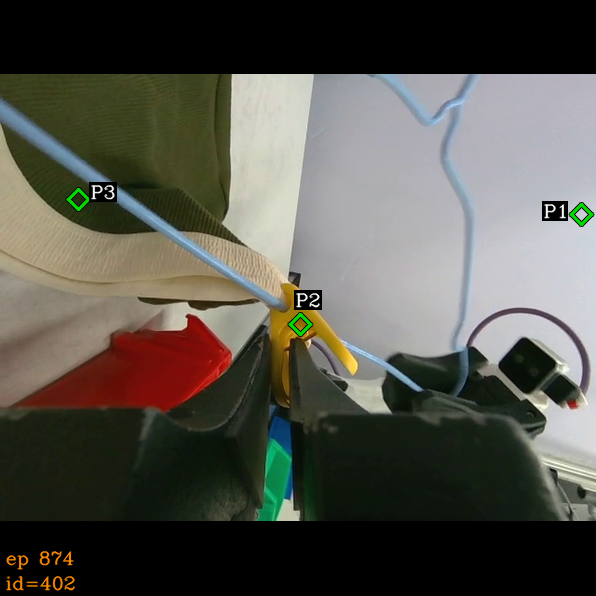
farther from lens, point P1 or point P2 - Point P1
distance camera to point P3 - 16.8 cm
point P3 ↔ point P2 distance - 11.9 cm
